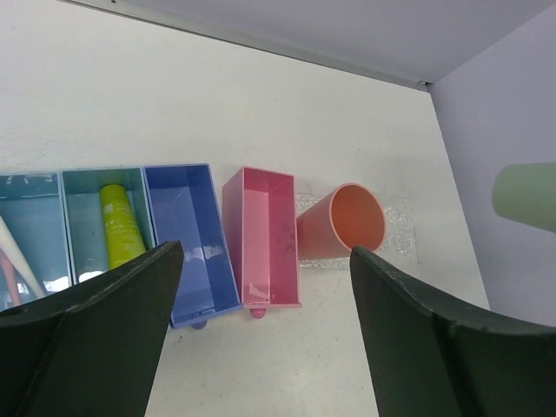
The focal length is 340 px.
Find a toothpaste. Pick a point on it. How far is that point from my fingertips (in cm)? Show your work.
Where the fingertips would meet: pixel (264, 251), depth ≈ 14.9 cm
Toothpaste: pixel (120, 226), depth ≈ 34.1 cm
Forward = object depth - fingertip depth = 34.1 - 14.9 = 19.2 cm
Right of the fingertips ≈ -15.1 cm
Down from the fingertips ≈ -0.3 cm
Total distance = √(forward² + right² + down²) = √(19.2² + (-15.1)² + (-0.3)²) = 24.4 cm
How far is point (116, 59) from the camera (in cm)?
44.5
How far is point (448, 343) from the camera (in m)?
0.063
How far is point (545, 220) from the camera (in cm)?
32.7
